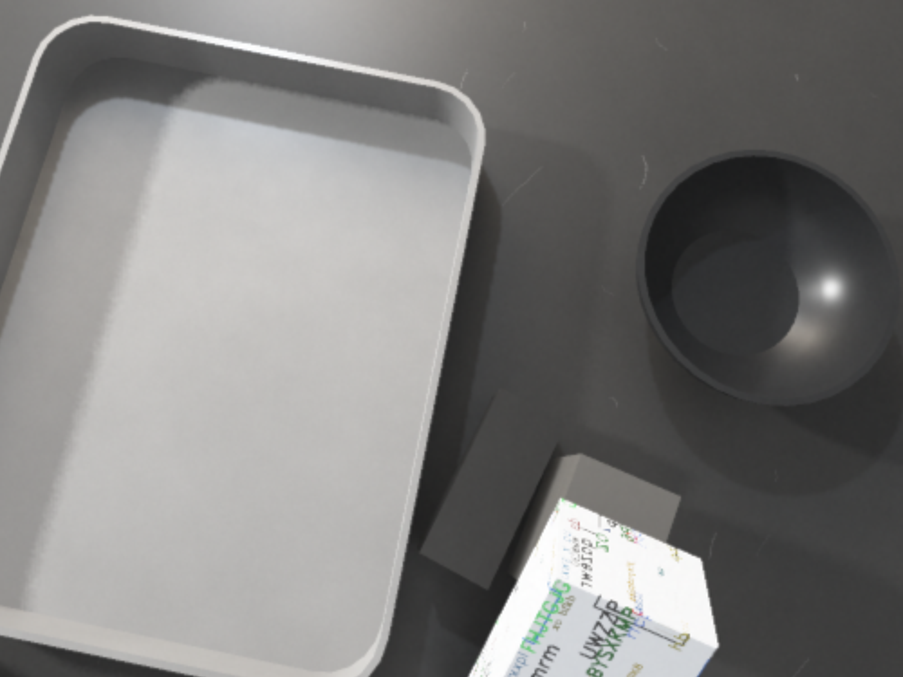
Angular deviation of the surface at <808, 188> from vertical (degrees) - 20°
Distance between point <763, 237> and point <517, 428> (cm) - 16.0 cm
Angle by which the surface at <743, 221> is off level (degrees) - 37°
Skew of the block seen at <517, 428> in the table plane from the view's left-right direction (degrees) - 63°
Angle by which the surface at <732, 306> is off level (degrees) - 0°
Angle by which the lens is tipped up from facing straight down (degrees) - 11°
